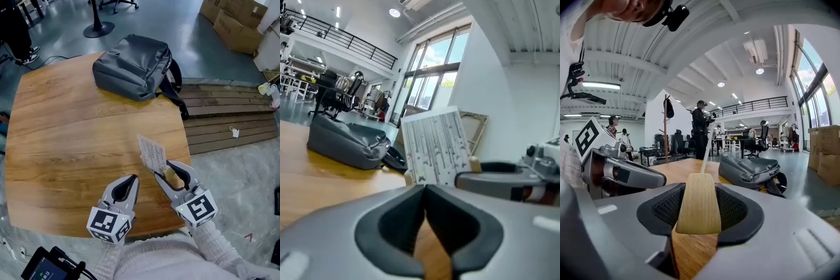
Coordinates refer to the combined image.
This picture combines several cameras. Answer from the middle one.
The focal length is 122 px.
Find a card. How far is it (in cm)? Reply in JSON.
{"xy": [437, 148], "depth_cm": 16.0}
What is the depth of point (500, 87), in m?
2.07
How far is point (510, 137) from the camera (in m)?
1.77
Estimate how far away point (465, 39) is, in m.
3.33
